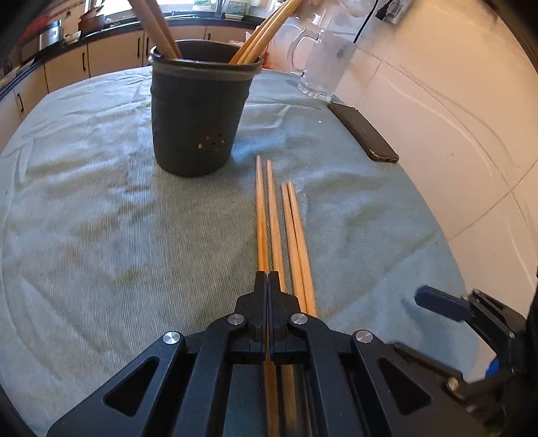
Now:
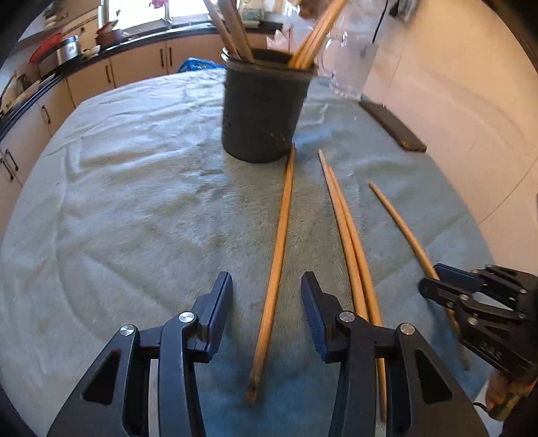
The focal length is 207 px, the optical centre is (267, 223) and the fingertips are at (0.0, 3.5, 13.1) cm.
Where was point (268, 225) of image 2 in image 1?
[185, 256]
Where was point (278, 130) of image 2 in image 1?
[210, 139]
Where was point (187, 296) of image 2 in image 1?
[103, 332]
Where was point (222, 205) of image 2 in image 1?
[140, 229]
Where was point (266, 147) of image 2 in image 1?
[196, 158]
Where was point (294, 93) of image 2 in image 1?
[231, 95]
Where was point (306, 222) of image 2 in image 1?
[231, 253]
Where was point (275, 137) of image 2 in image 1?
[206, 147]
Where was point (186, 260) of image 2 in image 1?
[101, 292]
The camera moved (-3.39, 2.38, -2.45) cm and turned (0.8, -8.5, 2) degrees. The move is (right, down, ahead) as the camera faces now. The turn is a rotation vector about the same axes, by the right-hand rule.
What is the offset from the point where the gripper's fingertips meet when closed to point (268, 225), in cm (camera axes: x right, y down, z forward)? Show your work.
Same point in image 1: (185, 256)
Lens distortion: too large to triangulate
Estimated depth: about 16.0 cm
Right of the camera = (x - centre x) * depth / focal length = (268 - 267) * 16.0 / 207 = 0.1 cm
Down from the camera = (y - centre y) * depth / focal length = (225 - 223) * 16.0 / 207 = 0.2 cm
From the fingertips = (right, down, depth) - fingertips = (0.1, 0.2, 16.0) - (0.0, 3.5, 13.1) = (0.1, -3.3, 2.9) cm
If I closed now, would that point be between the fingertips? no
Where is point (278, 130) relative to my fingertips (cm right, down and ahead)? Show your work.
Same point in image 1: (210, 139)
Lens distortion: too large to triangulate
Estimated depth: about 17.0 cm
Right of the camera: about 1.0 cm
Down from the camera: about -8.3 cm
From the fingertips = (right, down, depth) - fingertips = (1.0, -8.3, 17.0) - (0.0, 3.5, 13.1) = (1.0, -11.8, 3.9) cm
If I closed now, would that point be between the fingertips? no
